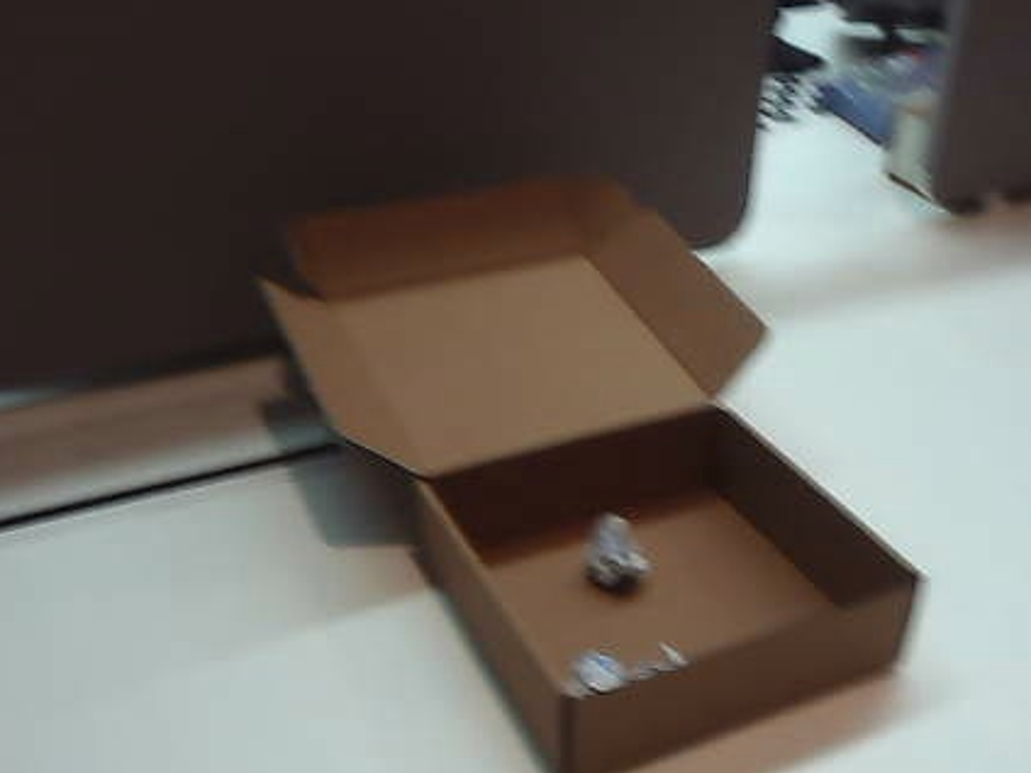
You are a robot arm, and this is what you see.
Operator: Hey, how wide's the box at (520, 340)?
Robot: ~25.3 centimetres.
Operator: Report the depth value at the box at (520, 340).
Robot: ~73.3 centimetres.
